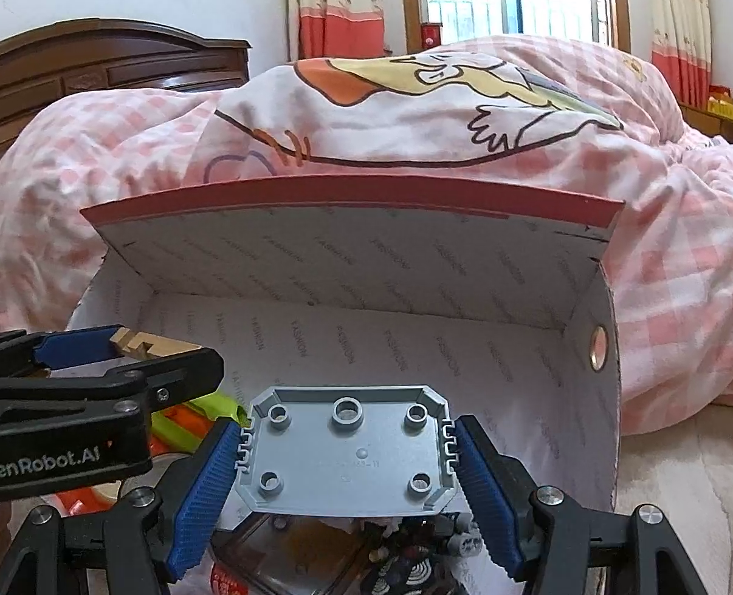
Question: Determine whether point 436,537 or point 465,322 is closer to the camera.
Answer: point 436,537

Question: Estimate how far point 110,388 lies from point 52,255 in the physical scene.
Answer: 8.7 in

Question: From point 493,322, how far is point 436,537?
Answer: 4.4 in

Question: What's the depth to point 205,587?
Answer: 4.4 in

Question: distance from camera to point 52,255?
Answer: 8.5 in

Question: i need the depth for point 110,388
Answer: 3.6 in

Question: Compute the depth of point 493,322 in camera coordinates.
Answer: 7.4 in

